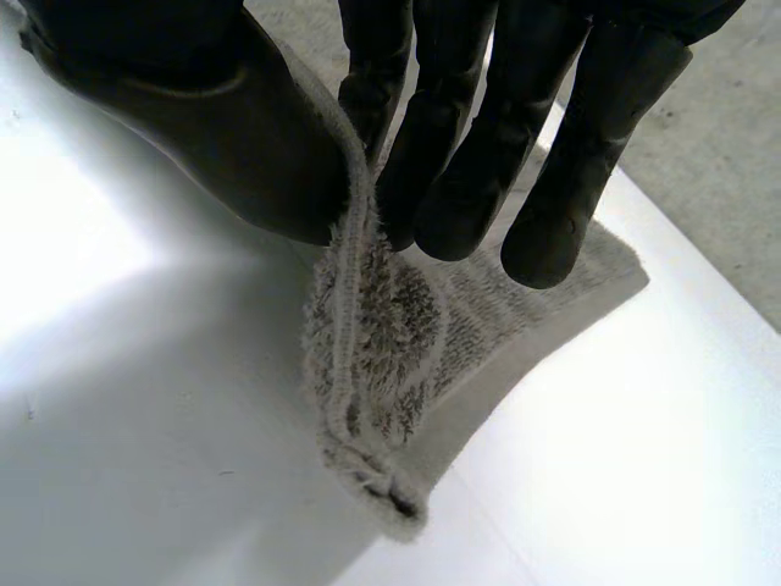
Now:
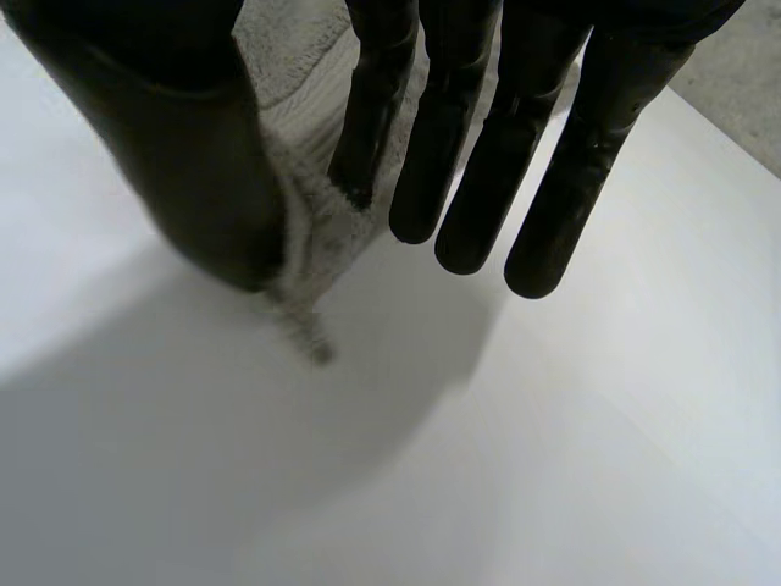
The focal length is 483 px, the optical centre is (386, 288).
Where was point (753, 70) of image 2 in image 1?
out of view
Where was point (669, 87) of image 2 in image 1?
[715, 268]
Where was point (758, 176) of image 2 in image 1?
out of view
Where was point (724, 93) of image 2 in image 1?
[771, 285]
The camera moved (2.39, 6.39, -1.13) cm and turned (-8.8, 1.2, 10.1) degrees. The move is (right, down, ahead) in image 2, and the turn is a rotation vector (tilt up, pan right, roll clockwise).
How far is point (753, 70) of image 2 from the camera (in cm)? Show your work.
Same point in image 1: out of view, so can't triangulate
Depth ~ 53.0 cm
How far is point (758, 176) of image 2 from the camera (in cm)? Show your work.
Same point in image 1: out of view, so can't triangulate
Depth ~ 52.4 cm
